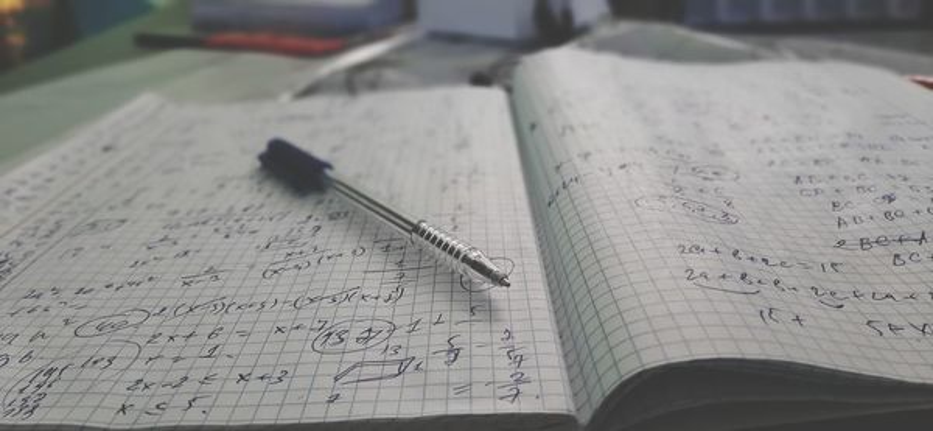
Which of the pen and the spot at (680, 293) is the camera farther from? pen
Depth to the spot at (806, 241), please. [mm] 312
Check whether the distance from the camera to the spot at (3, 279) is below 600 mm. yep
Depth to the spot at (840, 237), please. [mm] 313
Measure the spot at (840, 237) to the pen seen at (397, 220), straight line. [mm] 173
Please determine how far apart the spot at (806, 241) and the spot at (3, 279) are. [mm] 312
